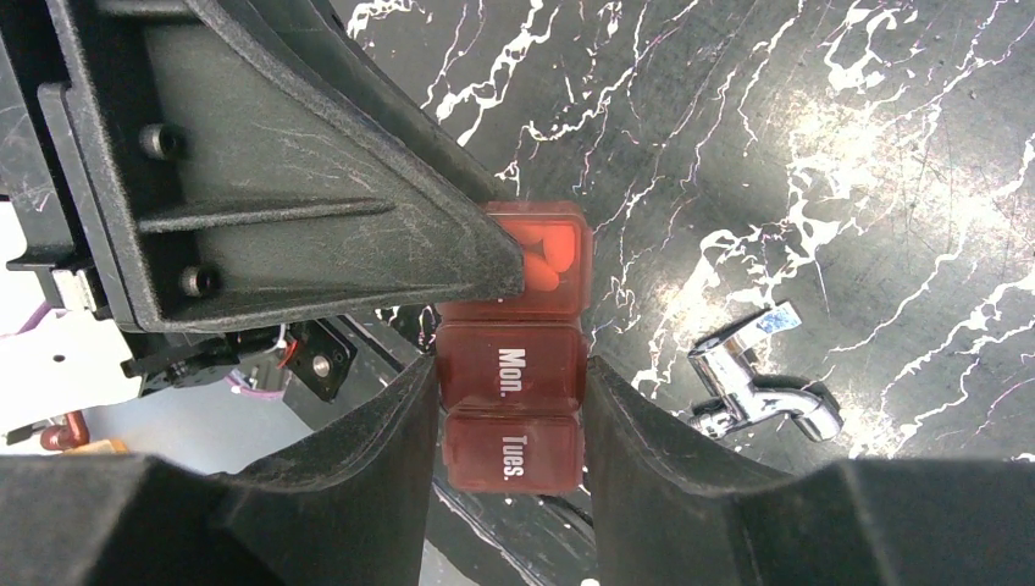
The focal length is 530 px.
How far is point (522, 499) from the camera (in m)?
0.43
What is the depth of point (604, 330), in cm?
36.9
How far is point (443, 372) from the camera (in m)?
0.14
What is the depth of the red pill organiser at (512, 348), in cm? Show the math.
Physical span ≈ 4.1 cm
Opposite edges: (436, 342), (587, 349)
Span in pixels = √((587 − 436)² + (349 − 342)²) = 151 px
Distance from the camera = focal length × physical span / span in pixels = 530 × 4.1 / 151 = 14.4 cm
